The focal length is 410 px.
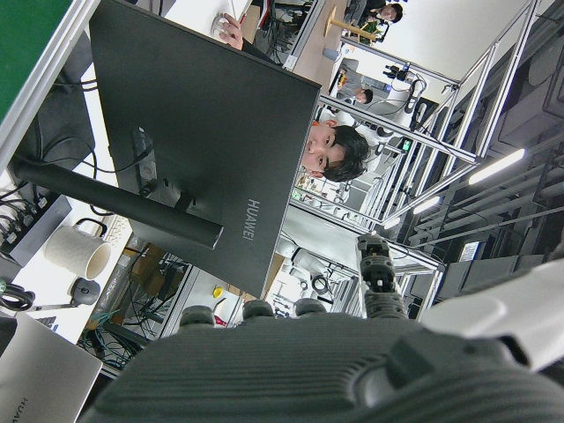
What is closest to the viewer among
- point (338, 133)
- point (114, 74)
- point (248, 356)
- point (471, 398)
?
point (471, 398)

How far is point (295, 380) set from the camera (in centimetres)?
8.6

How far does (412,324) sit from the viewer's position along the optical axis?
9.1 cm

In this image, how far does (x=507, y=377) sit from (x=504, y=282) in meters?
0.040

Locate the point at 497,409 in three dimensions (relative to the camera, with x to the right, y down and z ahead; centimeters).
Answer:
(3.6, 3.3, 6.8)

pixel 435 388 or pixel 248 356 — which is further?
pixel 248 356

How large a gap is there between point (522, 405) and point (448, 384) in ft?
0.039

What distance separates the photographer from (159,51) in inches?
19.92

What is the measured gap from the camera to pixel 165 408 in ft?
0.269

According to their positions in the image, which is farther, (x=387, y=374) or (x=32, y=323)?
(x=32, y=323)

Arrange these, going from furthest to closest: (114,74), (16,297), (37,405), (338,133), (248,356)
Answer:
(338,133) > (37,405) > (16,297) > (114,74) > (248,356)

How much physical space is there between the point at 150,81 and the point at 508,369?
557 mm

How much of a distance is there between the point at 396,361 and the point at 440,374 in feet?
0.035

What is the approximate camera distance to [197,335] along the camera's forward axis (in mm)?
102

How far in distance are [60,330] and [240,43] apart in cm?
89.7

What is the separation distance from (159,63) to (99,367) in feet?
1.734

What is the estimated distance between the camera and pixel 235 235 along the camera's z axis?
0.711 metres

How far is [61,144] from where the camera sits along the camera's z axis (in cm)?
70.0

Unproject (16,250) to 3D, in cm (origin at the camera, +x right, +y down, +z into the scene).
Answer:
(-44.7, 6.1, 68.3)

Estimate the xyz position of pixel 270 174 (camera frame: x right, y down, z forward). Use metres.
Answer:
(-0.018, -0.056, 0.570)

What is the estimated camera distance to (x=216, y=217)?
691 mm

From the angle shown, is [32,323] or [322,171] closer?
[32,323]

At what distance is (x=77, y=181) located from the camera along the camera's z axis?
629 mm
